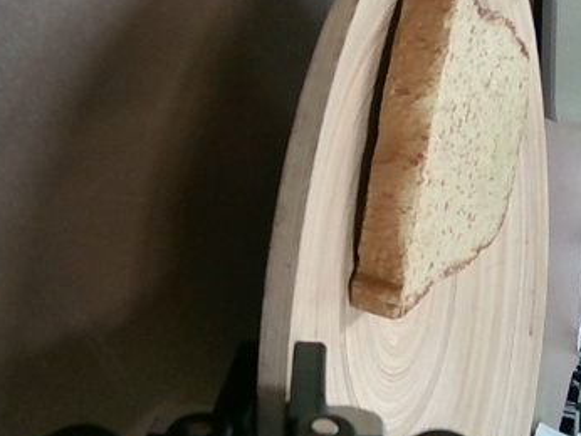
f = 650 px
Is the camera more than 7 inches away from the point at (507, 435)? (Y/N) Y.
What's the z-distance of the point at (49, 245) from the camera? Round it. 6 inches.
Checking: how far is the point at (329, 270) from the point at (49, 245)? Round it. 3 inches.
